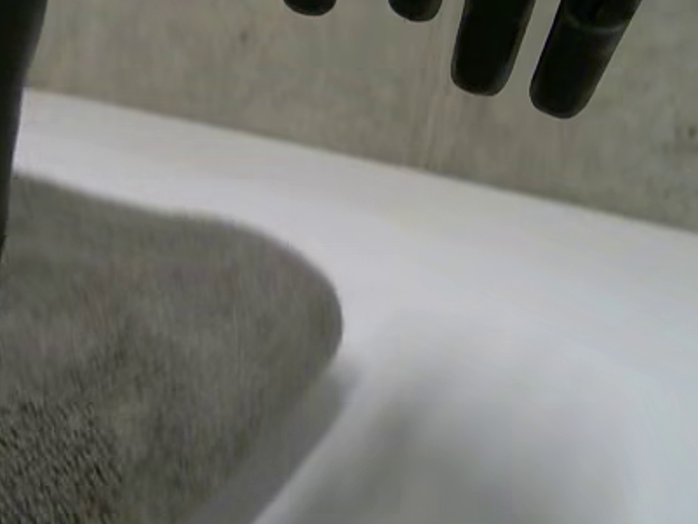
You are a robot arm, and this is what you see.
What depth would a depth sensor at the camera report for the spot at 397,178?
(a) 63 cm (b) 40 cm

(a)

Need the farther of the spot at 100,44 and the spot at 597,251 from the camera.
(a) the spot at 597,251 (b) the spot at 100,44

(b)

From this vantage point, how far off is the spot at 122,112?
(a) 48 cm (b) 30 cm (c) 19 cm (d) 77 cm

(d)

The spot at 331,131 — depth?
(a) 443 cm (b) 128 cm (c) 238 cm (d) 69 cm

(d)

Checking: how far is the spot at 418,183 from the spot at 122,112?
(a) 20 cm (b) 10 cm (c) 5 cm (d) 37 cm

(d)

